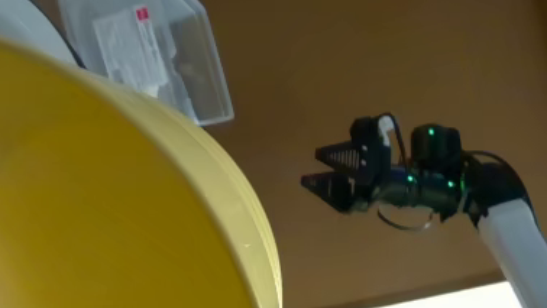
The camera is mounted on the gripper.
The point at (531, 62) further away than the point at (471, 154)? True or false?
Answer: true
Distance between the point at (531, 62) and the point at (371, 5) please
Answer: 0.358 m
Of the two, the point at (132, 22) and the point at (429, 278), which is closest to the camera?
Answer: the point at (132, 22)
